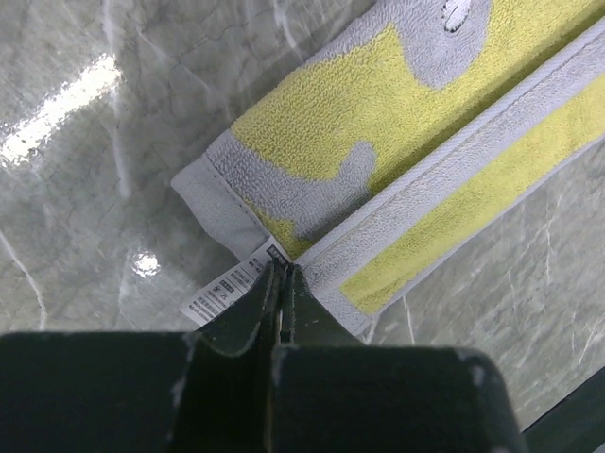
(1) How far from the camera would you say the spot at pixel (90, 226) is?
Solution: 13.8 cm
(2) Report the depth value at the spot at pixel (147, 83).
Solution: 12.6 cm
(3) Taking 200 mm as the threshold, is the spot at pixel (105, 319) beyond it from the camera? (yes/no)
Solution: no
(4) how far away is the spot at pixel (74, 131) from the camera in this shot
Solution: 12.4 cm
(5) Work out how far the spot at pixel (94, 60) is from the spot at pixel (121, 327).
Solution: 10.5 cm
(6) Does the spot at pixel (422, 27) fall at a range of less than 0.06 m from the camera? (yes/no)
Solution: no
